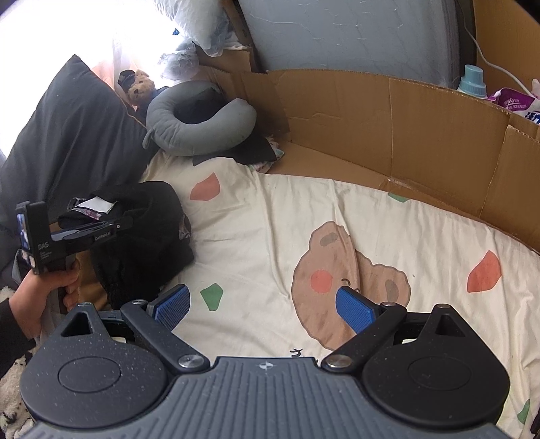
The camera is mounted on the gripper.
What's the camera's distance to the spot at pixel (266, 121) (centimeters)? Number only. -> 65.4
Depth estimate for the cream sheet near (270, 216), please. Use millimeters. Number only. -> 484
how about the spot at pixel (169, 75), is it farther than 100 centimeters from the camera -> Nope
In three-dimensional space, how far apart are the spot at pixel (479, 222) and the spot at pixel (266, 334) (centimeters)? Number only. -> 41.1
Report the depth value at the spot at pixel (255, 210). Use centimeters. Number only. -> 50.3
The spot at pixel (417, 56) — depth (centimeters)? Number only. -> 29.2
